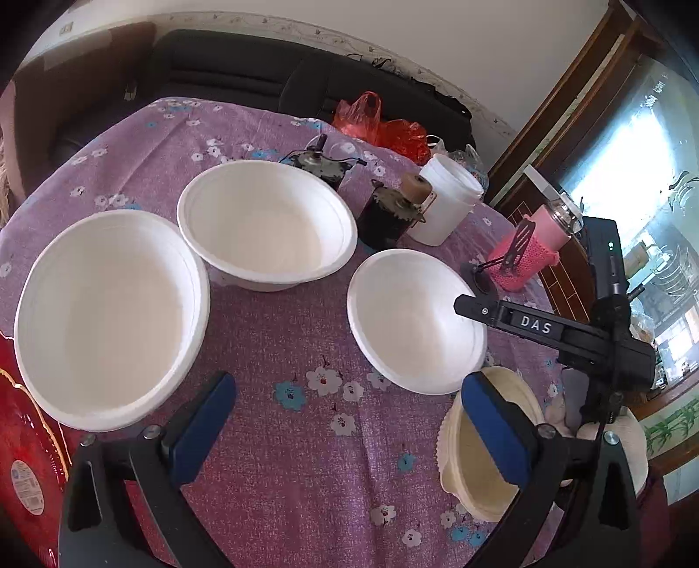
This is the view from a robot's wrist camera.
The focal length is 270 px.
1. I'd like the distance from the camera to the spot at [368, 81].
roughly 984 millimeters
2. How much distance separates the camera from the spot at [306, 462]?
roughly 159 millimeters
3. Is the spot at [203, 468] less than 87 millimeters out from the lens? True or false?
false
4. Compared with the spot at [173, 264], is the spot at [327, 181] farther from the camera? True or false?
true
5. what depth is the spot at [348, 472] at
roughly 164 millimeters
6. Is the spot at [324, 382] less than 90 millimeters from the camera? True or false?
false
